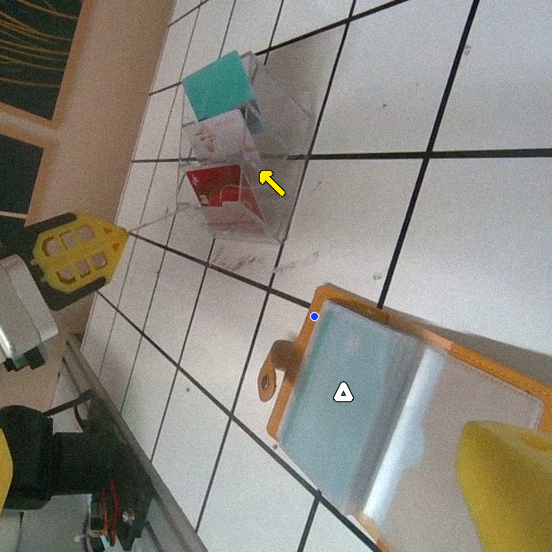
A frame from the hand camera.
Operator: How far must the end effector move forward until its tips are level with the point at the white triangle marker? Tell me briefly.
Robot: About 4.8 in.
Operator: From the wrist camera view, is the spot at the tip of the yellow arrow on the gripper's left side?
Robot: No.
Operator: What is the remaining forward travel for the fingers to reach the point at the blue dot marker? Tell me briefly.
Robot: Approximately 6.9 in.
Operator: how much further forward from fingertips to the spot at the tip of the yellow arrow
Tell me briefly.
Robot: Looks like 10.0 in.
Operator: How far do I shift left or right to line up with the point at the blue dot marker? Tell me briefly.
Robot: Best guess: 2.2 in right.
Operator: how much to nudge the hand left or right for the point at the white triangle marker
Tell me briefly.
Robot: Close to 2.4 in right.
